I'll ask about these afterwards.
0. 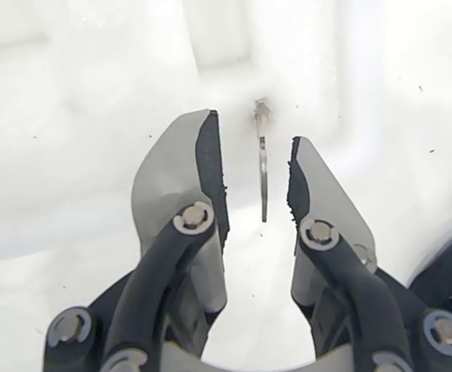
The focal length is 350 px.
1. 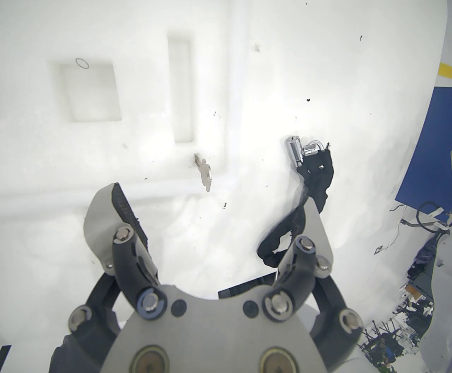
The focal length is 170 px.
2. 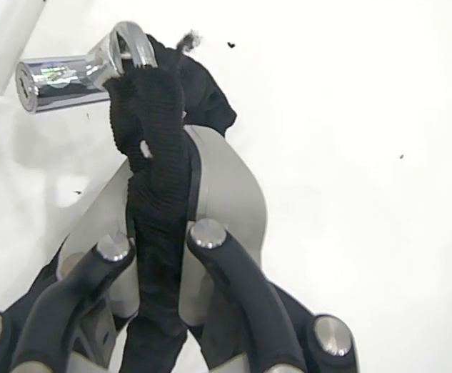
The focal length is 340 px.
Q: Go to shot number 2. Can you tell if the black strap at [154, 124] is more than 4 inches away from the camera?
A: Nope.
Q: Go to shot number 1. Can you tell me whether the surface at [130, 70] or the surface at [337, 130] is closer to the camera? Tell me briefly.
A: It's the surface at [130, 70].
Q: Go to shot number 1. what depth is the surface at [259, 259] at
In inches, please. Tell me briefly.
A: Approximately 13.9 inches.
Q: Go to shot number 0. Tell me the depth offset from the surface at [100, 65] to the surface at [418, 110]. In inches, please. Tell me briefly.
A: My estimate is 2.5 inches.
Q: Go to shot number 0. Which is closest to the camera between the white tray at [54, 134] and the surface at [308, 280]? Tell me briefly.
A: That would be the surface at [308, 280].
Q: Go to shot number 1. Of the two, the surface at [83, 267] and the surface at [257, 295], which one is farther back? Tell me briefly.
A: I think the surface at [83, 267].
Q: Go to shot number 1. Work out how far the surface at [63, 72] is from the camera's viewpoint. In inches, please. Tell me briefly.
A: Looks like 4.9 inches.
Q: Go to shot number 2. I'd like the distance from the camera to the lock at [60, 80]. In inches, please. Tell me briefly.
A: 3.9 inches or so.
